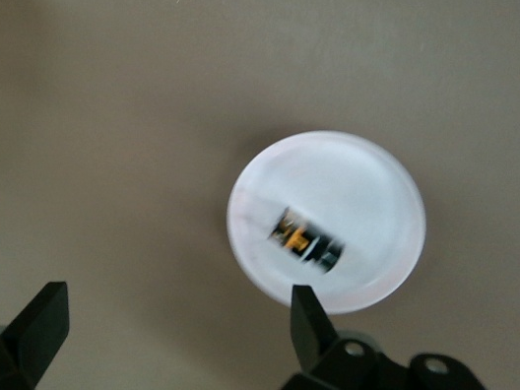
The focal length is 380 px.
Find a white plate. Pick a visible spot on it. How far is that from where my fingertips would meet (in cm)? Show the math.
Where the fingertips would meet: at (183, 293), depth ≈ 16.4 cm
White plate: at (336, 178), depth ≈ 37.7 cm
Ahead = object depth - fingertip depth = 37.7 - 16.4 = 21.3 cm
Right of the fingertips ≈ 13.7 cm
Down from the fingertips ≈ -3.6 cm
Distance = √(ahead² + right² + down²) = √(21.3² + 13.7² + (-3.6)²) = 25.6 cm
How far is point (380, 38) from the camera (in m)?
0.352
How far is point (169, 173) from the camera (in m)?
0.435
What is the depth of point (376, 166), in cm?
36.4
